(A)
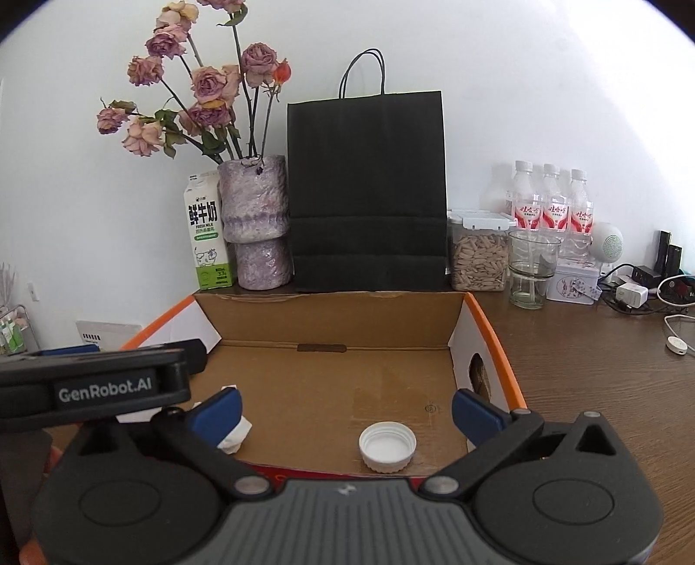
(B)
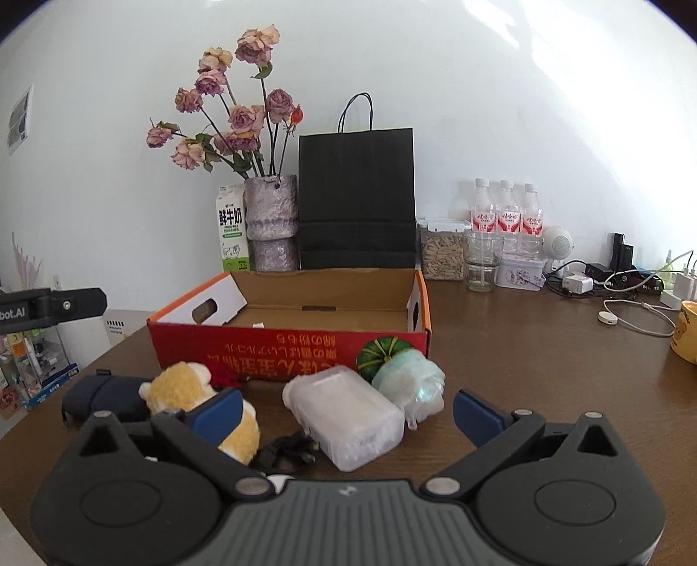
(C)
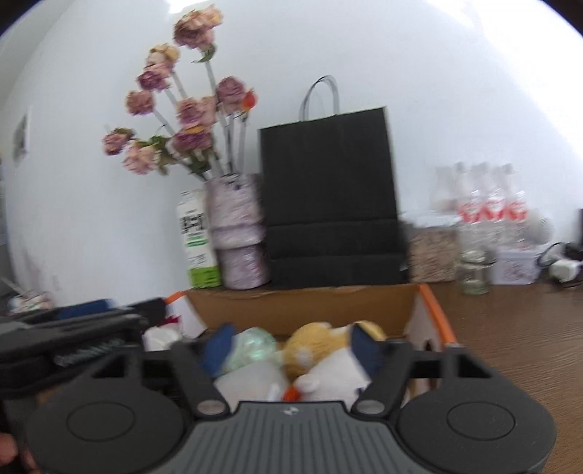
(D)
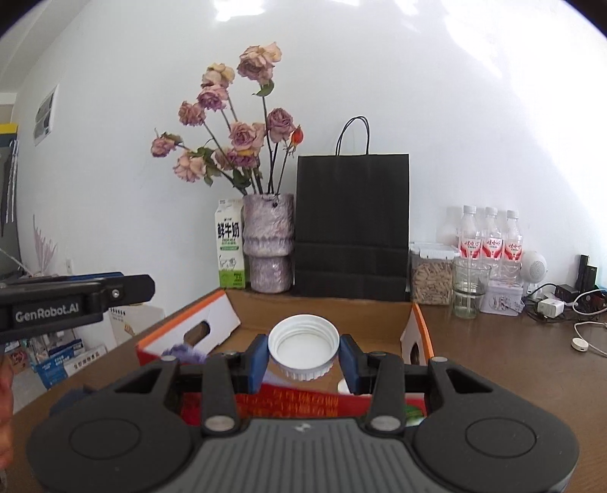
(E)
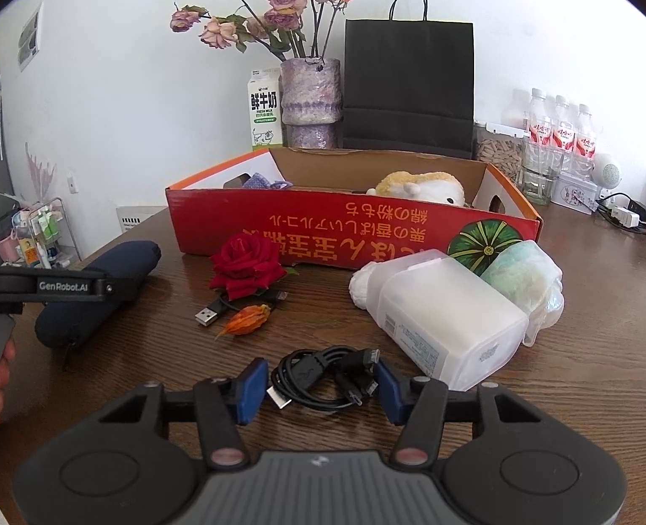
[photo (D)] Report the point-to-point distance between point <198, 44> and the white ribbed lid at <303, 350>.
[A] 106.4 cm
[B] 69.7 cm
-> [A] 106.4 cm
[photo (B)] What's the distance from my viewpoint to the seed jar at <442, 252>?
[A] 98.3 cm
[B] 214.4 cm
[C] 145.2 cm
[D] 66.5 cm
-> [D] 66.5 cm
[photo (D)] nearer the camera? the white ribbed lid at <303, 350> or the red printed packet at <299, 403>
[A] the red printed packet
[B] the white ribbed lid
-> [B] the white ribbed lid
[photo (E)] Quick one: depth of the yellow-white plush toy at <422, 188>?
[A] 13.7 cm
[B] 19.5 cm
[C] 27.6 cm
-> [C] 27.6 cm
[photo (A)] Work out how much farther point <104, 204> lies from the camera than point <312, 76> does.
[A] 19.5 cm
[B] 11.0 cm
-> [A] 19.5 cm
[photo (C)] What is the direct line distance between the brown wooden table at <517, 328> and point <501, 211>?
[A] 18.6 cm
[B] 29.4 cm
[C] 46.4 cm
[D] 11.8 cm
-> [B] 29.4 cm
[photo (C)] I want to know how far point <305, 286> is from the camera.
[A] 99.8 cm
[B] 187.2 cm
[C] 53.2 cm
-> [C] 53.2 cm
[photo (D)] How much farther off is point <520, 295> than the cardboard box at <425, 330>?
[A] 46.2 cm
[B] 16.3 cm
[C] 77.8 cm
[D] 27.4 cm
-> [B] 16.3 cm
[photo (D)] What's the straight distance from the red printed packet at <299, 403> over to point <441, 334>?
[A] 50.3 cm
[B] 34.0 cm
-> [B] 34.0 cm
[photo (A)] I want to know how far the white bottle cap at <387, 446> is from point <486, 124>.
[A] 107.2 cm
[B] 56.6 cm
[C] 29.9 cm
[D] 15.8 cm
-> [B] 56.6 cm
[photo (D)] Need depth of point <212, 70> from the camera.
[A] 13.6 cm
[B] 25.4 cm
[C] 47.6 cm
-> [C] 47.6 cm
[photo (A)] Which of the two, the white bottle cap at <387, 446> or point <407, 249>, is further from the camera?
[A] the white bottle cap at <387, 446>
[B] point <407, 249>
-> [B] point <407, 249>
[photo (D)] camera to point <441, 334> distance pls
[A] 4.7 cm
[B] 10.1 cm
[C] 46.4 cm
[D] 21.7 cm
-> [C] 46.4 cm
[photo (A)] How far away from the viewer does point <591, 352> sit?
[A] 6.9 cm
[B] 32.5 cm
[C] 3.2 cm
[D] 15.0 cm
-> [B] 32.5 cm
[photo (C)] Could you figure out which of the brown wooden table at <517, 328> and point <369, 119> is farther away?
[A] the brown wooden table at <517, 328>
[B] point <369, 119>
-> [B] point <369, 119>
